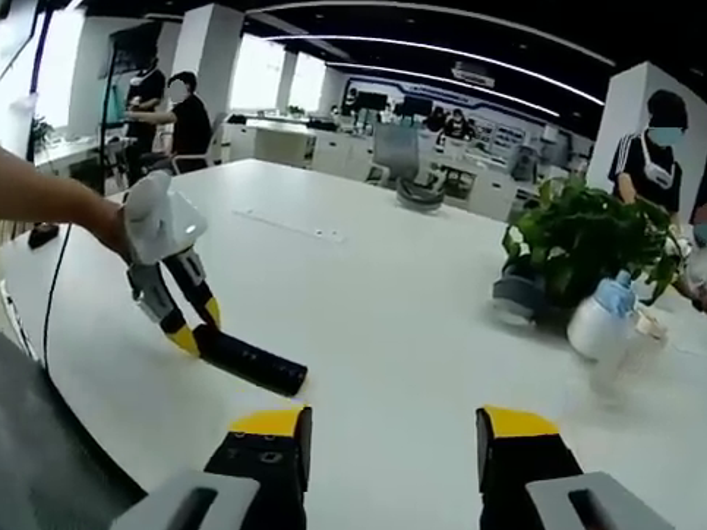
What's the distance from my viewpoint to point <414, 419>? (in inches) Reply in plain English.
I'd say 11.8 inches.

In this picture, how far from the camera is point <289, 357>? (in inches) Reply in plain English.
Estimated at 14.0 inches.

Can you tell me whether point <163, 183> or point <543, 357> is closer to the camera? Reply in plain English.
It looks like point <163, 183> is nearer.

Report the point-to-point distance between point <618, 232> and point <163, 183>. (in inches) Reply in plain English.
25.4 inches

